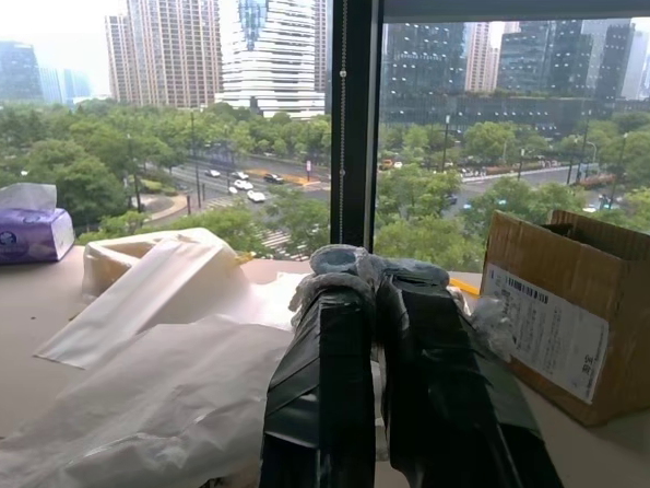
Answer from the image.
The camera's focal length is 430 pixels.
(1) I'm trying to figure out if the spot at pixel (12, 153) or the spot at pixel (612, 396) is closer to the camera. Which?
Solution: spot at pixel (612, 396)
(2) In this picture, how far from the camera is the spot at pixel (68, 240) (cm)?
Solution: 66.5
(3) What's the range from the camera to the spot at pixel (34, 325) (cm)?
Solution: 43.8
(4) Depth reading at the spot at pixel (556, 404) (cm)?
Solution: 35.1
